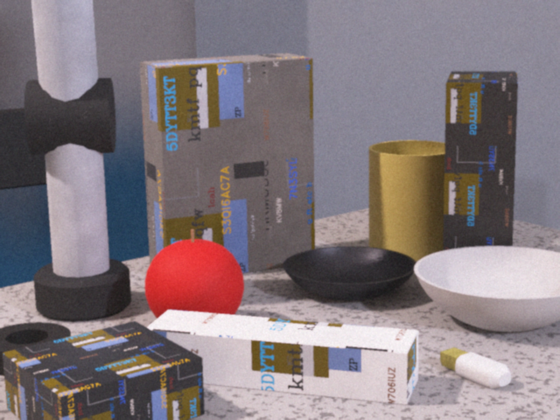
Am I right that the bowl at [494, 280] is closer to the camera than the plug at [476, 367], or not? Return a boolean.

False

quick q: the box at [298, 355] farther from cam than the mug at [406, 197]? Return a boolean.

False

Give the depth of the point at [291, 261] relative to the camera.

That's 97.2 centimeters.

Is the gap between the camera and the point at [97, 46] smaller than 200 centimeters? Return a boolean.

False

